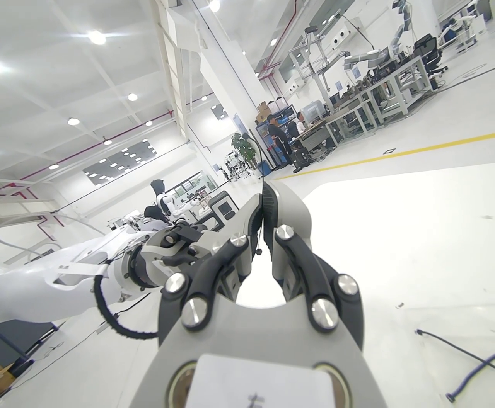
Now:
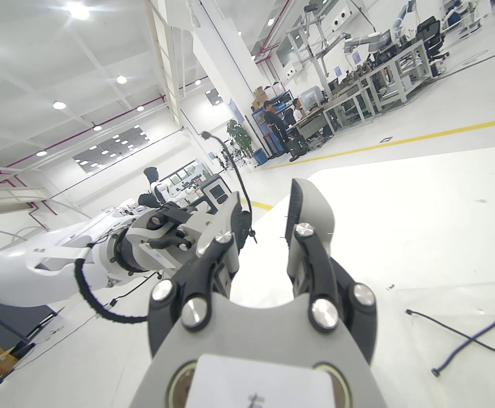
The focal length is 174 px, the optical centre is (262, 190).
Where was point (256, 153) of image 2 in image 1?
[260, 165]
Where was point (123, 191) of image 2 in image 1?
[129, 202]
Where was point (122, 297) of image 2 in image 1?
[124, 312]
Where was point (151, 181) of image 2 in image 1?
[157, 193]
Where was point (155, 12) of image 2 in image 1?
[165, 35]
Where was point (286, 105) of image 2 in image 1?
[289, 118]
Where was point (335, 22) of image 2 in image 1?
[335, 41]
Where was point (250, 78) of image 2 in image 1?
[254, 94]
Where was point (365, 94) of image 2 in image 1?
[366, 107]
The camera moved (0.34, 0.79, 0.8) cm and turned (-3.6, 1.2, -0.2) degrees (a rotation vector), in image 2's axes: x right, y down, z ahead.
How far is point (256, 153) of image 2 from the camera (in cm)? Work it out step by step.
Match in image 1: (260, 165)
Lens distortion: small
Without the rotation = (260, 165) rotated by (3.6, -1.2, 0.2) degrees = (256, 154)
Shift in y = 154 - 153 = 1 px, too small to triangulate
Depth by eye ~ 536.5 cm
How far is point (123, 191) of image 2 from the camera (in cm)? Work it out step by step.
Match in image 1: (129, 202)
Lens distortion: small
Without the rotation = (129, 202) rotated by (3.6, -1.2, 0.2) degrees = (123, 191)
Shift in x = 123 - 123 = 0 px, too small to triangulate
Depth by eye ~ 572.0 cm
